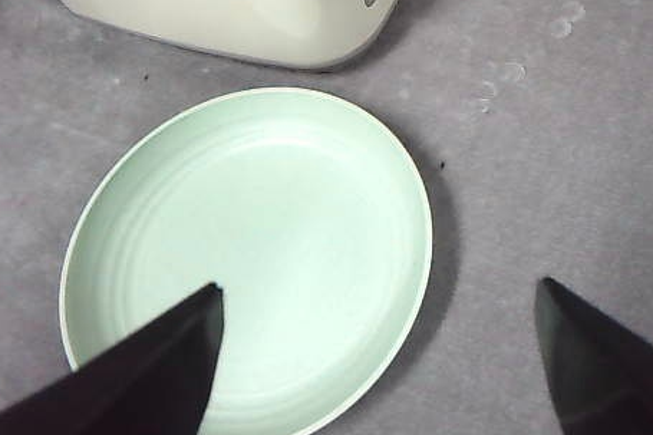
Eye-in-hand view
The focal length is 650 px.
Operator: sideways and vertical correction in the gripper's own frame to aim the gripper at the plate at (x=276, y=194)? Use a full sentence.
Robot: Move the gripper 60 mm to the left and 90 mm down.
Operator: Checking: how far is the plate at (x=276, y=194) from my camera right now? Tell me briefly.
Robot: 375 mm, roughly.
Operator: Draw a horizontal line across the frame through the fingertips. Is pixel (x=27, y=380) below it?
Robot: Yes.
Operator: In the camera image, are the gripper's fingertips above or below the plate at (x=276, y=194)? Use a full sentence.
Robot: In the camera image, the gripper's fingertips are below the plate at (x=276, y=194).
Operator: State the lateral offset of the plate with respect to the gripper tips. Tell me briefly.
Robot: Best guess: 60 mm to the left.
